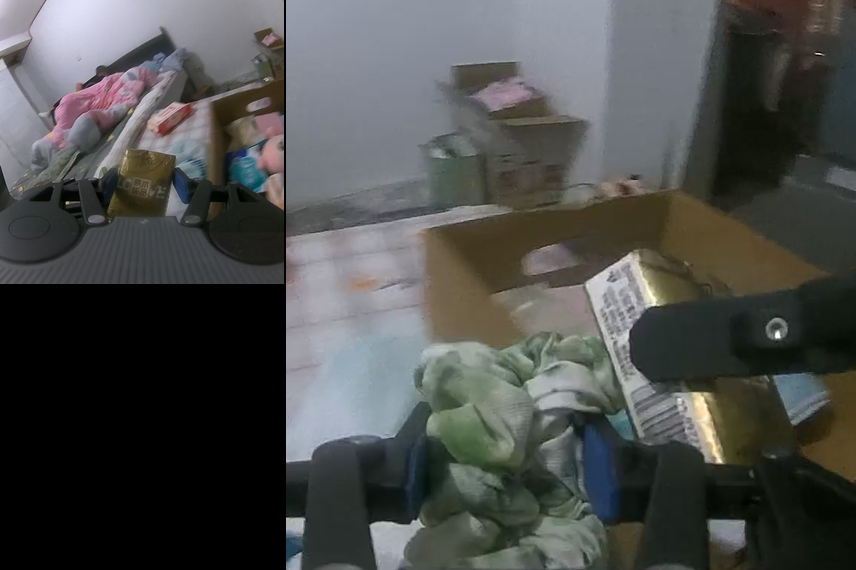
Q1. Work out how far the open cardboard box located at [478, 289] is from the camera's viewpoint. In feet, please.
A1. 1.3

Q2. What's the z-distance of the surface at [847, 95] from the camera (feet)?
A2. 7.4

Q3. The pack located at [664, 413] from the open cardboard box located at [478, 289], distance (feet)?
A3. 0.9

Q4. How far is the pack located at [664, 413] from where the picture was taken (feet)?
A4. 0.5

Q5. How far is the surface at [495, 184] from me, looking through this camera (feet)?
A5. 6.3

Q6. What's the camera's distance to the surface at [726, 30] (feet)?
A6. 5.5

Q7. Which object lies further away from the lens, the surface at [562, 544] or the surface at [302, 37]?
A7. surface at [302, 37]

